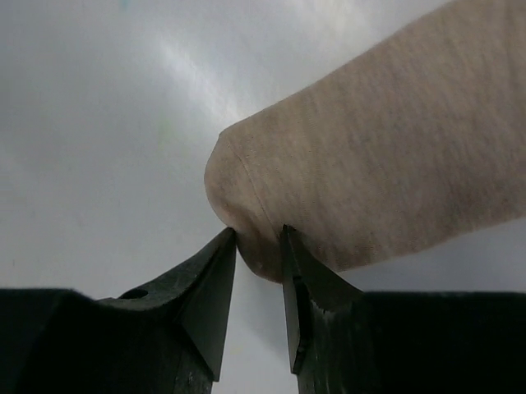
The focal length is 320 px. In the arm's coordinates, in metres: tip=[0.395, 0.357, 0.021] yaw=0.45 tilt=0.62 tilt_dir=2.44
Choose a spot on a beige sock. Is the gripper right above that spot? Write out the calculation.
Beige sock: pixel (393, 158)
Spot straight below the gripper: (258, 235)
Gap right in the image ~ 0.054 m
Gap up in the image ~ 0.041 m
Image right, in the arm's axes = (cos(yaw), sin(yaw)) = (cos(0.45), sin(0.45)) = (0.900, 0.435)
Image up, in the arm's axes = (-sin(yaw), cos(yaw)) = (-0.435, 0.900)
Move = gap right * image right + gap up * image up = 0.054 * (0.900, 0.435) + 0.041 * (-0.435, 0.900) = (0.031, 0.060) m
Target = tip + move = (0.395, 0.357) + (0.031, 0.060) = (0.426, 0.417) m
Length of the move = sqrt(0.031**2 + 0.060**2) = 0.068 m
Lined up (within 0.02 m)? 0.068 >= 0.02, so no
